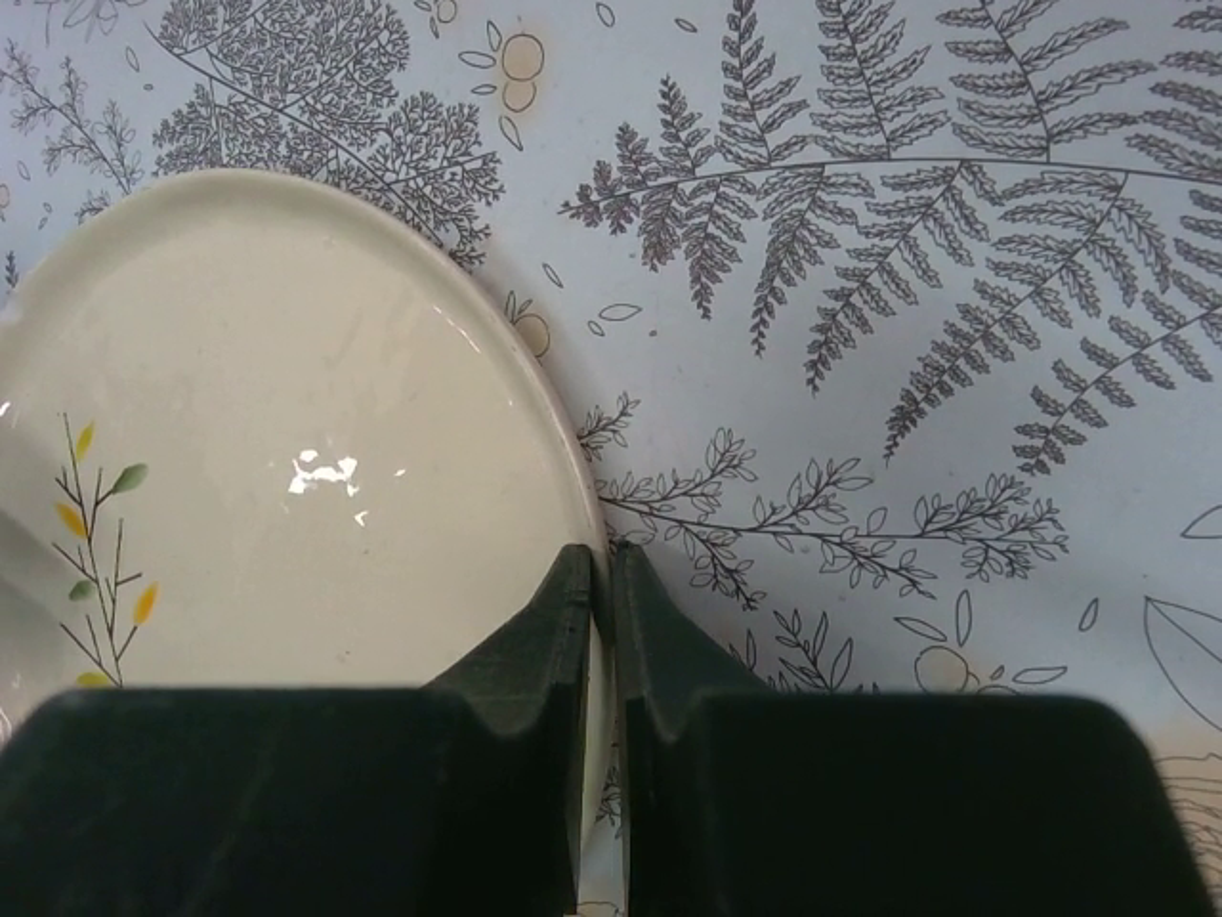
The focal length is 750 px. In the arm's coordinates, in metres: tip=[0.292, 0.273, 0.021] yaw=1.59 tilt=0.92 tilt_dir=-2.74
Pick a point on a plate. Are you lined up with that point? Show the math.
Plate: at (294, 467)
Going straight down, the gripper lands at: (624, 556)
Error right in the picture ≈ -0.081 m
Error up in the picture ≈ 0.018 m
Picture right, in the arm's axes = (cos(yaw), sin(yaw)) = (cos(1.59), sin(1.59)) = (-0.019, 1.000)
Picture up, in the arm's axes = (-sin(yaw), cos(yaw)) = (-1.000, -0.019)
Move = error right × picture right + error up × picture up = -0.081 × (-0.019, 1.000) + 0.018 × (-1.000, -0.019) = (-0.016, -0.081) m
Goal = tip + move = (0.292, 0.273) + (-0.016, -0.081) = (0.276, 0.192) m
Distance to move = √((-0.016)² + (-0.081)²) = 0.083 m
Lined up (within 0.02 m)? 0.083 ≥ 0.02, so no
